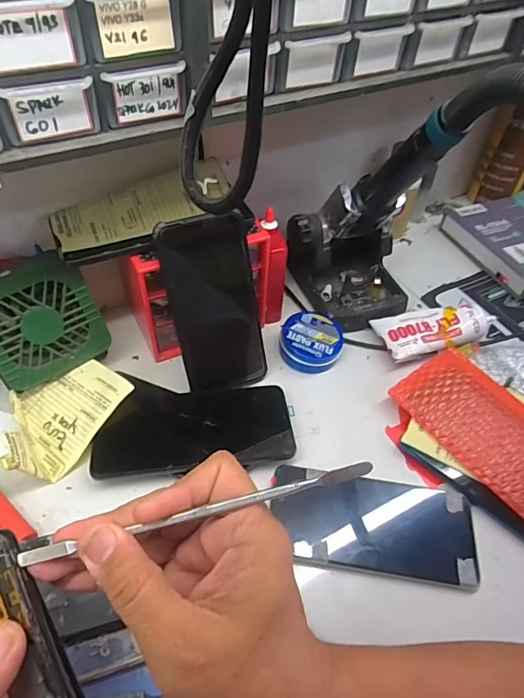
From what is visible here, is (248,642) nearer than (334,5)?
Yes

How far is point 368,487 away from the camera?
38.4cm

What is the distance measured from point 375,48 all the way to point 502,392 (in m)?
0.311

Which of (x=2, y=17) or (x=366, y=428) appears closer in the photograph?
(x=2, y=17)

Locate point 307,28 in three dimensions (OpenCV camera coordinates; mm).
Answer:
(30, -207, 304)

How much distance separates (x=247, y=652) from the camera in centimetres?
19.4

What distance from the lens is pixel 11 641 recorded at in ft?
0.676

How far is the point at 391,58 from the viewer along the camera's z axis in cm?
35.0

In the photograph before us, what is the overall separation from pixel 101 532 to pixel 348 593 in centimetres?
21.1

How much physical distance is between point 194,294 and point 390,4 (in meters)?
0.251

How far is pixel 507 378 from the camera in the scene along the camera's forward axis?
0.459 m

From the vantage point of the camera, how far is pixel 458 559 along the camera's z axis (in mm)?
353

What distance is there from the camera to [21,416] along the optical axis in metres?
0.407

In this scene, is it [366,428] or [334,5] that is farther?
[366,428]

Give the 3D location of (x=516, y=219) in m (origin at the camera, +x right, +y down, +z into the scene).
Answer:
(0.326, -0.166, 0.603)

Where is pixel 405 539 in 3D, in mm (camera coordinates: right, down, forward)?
(110, 146, 359)

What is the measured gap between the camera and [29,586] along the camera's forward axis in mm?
219

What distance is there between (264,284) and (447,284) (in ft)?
0.816

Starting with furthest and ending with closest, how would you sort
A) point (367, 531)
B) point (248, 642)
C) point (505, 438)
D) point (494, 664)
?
point (505, 438) > point (367, 531) > point (494, 664) > point (248, 642)

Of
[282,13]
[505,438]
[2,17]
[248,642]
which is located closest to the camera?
[248,642]

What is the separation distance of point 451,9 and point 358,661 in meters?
0.432

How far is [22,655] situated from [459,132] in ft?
1.316

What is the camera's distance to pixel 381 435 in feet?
1.413
